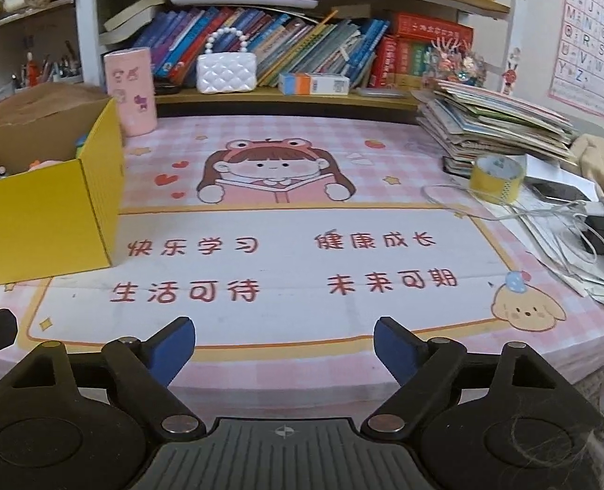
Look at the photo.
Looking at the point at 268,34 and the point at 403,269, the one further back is the point at 268,34.
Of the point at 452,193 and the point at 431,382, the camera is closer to the point at 431,382.
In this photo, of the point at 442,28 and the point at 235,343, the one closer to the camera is the point at 235,343.
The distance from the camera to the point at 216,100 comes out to 68.4 cm.
